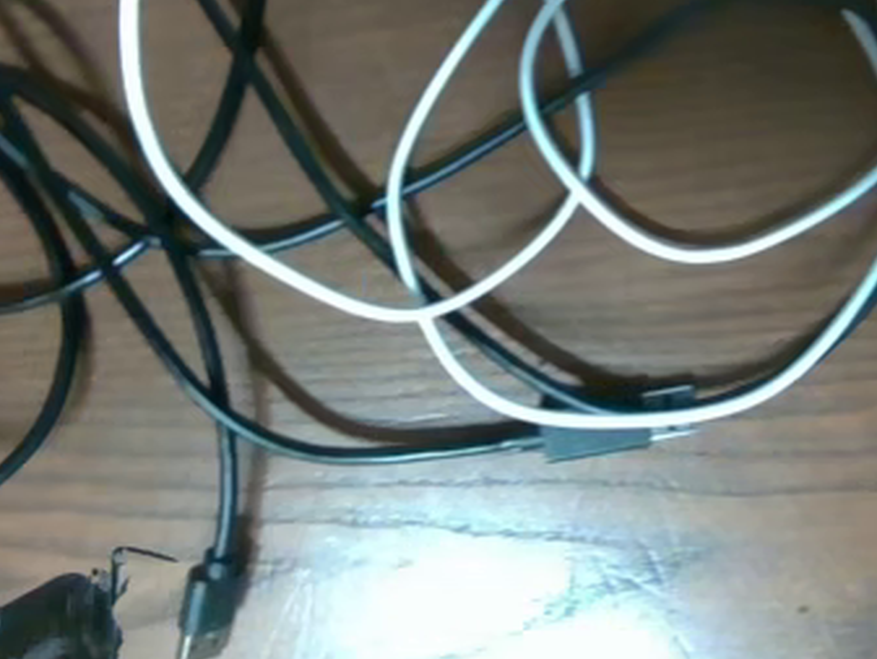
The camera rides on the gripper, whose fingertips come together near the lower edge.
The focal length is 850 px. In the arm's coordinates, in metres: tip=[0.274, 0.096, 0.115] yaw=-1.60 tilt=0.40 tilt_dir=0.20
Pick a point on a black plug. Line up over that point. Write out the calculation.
Black plug: pixel (219, 574)
Where the gripper would land: (563, 463)
Gap right in the picture ≈ -0.093 m
Gap up in the picture ≈ -0.033 m
Picture right, in the arm's axes = (cos(yaw), sin(yaw)) = (cos(-1.60), sin(-1.60)) = (-0.029, -1.000)
Picture up, in the arm's axes = (-sin(yaw), cos(yaw)) = (1.000, -0.029)
Move = gap right · picture right + gap up · picture up = -0.093 · (-0.029, -1.000) + (-0.033) · (1.000, -0.029) = (-0.030, 0.094) m
Target = tip + move = (0.274, 0.096) + (-0.030, 0.094) = (0.244, 0.190) m
Distance to move = √((-0.030)² + 0.094²) = 0.099 m
Lined up already (within 0.02 m)? 0.099 ≥ 0.02, so no
